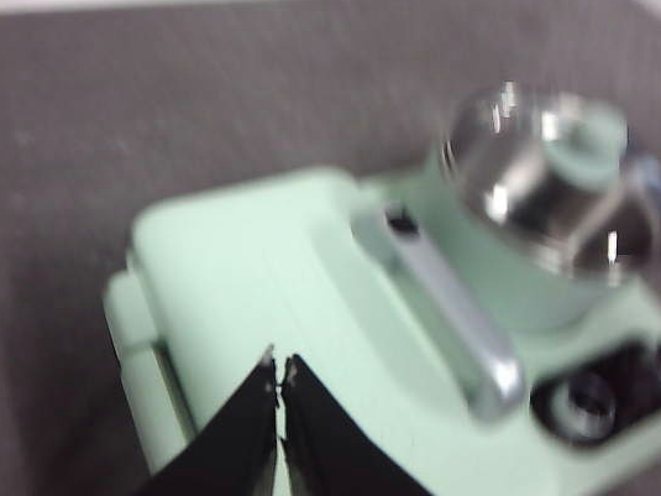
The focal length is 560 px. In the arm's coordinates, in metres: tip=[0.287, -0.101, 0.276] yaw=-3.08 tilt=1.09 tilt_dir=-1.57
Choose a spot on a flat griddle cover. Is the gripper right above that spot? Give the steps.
Flat griddle cover: at (248, 277)
Going straight down, the gripper lands: below the image
Error right in the image ≈ -0.002 m
Error up in the image ≈ 0.146 m
Image right, in the arm's axes = (cos(yaw), sin(yaw)) = (cos(-3.08), sin(-3.08)) = (-0.998, -0.062)
Image up, in the arm's axes = (-sin(yaw), cos(yaw)) = (0.062, -0.998)
Move = error right × image right + error up × image up = -0.002 × (-0.998, -0.062) + 0.146 × (0.062, -0.998) = (0.011, -0.146) m
Target = tip + move = (0.287, -0.101) + (0.011, -0.146) = (0.298, -0.247) m
Length of the move = √(0.011² + (-0.146)²) = 0.146 m
Lined up (within 0.02 m)? 0.146 ≥ 0.02, so no
